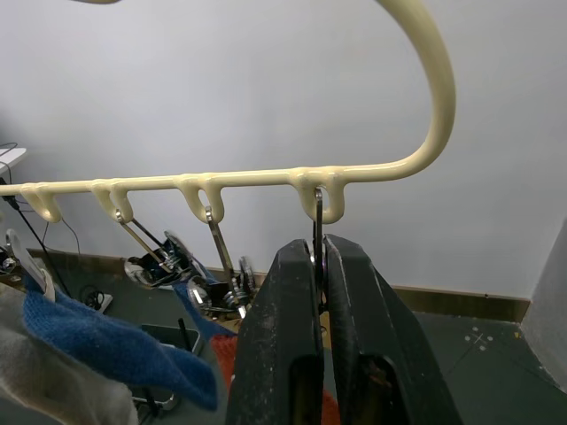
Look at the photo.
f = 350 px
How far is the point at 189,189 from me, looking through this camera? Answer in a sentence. It's about 5.7 inches away.
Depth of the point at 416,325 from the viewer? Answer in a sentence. Its depth is about 2.7 inches.
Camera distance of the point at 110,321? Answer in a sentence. The depth is 9.0 inches.
